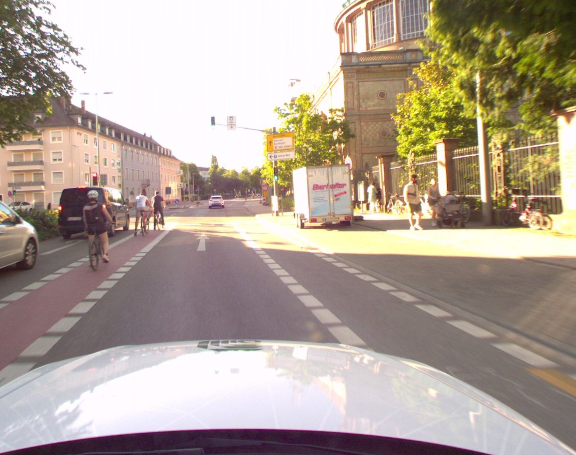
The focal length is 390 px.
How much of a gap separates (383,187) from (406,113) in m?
4.90

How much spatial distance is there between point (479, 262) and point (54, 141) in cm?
5245

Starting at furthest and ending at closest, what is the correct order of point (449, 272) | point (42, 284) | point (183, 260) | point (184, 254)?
point (184, 254)
point (183, 260)
point (449, 272)
point (42, 284)

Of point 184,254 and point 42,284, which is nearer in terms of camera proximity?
point 42,284

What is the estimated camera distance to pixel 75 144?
4669 centimetres

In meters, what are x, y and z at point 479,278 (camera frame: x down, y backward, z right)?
(0.81, -7.36, 3.13)

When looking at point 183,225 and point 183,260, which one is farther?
point 183,225

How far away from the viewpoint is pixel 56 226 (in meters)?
15.3

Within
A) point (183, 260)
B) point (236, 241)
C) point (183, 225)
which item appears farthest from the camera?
point (183, 225)

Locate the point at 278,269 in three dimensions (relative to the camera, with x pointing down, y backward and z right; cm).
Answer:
(84, -824, -27)

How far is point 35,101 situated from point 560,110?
53.4ft

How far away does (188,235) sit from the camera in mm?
15105

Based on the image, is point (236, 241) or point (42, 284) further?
point (236, 241)

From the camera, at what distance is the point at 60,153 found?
153 feet

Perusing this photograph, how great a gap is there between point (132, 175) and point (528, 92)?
66767mm

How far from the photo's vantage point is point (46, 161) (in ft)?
152

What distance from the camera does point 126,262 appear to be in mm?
8867

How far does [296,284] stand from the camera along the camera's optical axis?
273 inches

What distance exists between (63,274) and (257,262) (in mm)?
4205

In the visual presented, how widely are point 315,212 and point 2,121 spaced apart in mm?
12307

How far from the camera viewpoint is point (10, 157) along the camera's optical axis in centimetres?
4560

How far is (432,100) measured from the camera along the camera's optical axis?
851 inches

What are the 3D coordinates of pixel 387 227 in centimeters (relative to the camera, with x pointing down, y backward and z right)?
(-8, -1616, 371)
